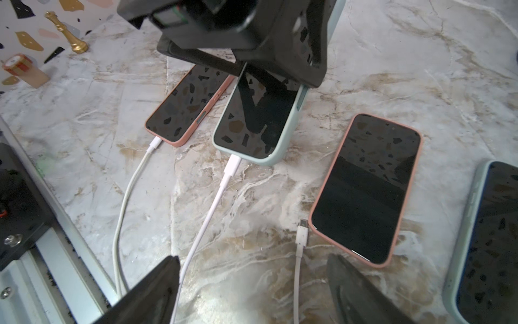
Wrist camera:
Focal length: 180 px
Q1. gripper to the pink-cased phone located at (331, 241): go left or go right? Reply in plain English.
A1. To bring the tool in line with the pink-cased phone located at (331, 241), nudge it right.

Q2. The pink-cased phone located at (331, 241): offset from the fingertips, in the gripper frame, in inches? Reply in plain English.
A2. Using the gripper's own axes, the move from the fingertips to the pink-cased phone located at (331, 241) is 2.8 inches to the right, 2.0 inches down and 2.3 inches forward.

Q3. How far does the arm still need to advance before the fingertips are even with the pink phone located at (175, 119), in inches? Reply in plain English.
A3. Projected onto the approach axis, the distance from the fingertips to the pink phone located at (175, 119) comes to 7.5 inches.

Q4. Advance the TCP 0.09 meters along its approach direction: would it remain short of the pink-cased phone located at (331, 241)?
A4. no

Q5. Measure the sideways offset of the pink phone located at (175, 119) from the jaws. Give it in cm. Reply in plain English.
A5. The left/right gap between the gripper fingers and the pink phone located at (175, 119) measures 11.5 centimeters to the left.

